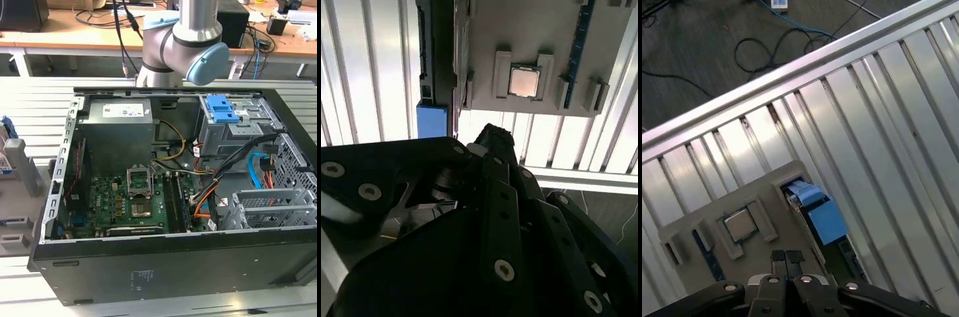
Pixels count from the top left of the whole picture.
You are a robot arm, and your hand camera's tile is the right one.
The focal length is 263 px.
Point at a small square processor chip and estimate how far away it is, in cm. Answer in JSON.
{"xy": [740, 224], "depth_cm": 32.5}
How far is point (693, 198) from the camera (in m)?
0.343
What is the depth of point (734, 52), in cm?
119.9
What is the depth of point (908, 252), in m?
0.349
